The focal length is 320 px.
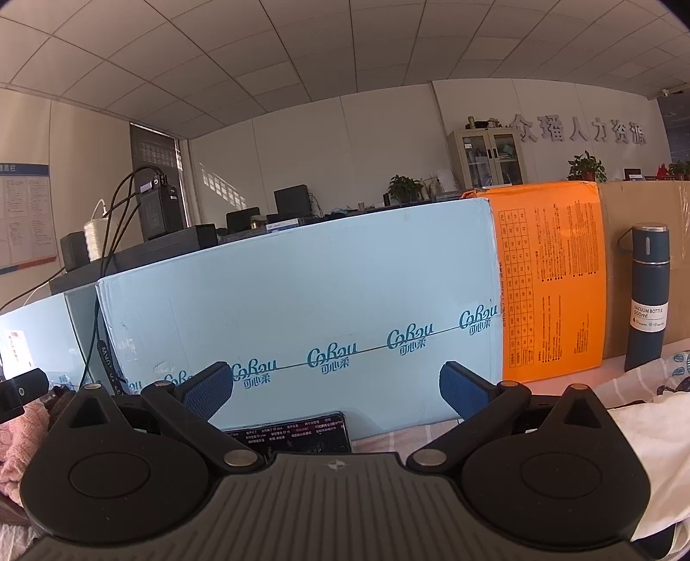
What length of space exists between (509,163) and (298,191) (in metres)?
2.621

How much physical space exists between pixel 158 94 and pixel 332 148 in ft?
7.371

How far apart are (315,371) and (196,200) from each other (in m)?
4.463

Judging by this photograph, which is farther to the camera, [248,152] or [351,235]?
[248,152]

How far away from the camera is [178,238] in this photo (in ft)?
1.179

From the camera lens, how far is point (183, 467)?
0.050 m

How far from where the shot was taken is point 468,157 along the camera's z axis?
10.943 ft

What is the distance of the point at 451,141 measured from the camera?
3.465 metres

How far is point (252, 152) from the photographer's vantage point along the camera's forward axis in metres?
3.953

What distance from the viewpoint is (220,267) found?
321mm

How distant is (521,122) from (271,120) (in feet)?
11.173

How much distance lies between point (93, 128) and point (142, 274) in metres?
3.195

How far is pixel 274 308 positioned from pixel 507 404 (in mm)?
279

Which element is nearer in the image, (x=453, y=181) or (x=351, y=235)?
(x=351, y=235)

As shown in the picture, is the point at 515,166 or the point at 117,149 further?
the point at 515,166

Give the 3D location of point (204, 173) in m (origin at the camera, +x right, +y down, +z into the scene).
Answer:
(-1.803, -1.600, 4.067)

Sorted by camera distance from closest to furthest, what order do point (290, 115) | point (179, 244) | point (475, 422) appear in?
point (475, 422) → point (179, 244) → point (290, 115)

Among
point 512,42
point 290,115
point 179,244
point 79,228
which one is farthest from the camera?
point 290,115

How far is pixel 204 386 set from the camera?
10.5cm

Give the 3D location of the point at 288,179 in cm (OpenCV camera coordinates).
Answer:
(-57.5, -139.7, 397.9)

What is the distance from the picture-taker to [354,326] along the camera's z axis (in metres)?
0.342

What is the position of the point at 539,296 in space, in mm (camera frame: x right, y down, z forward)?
(293, 12, 391)

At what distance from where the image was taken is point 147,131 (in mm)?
3121
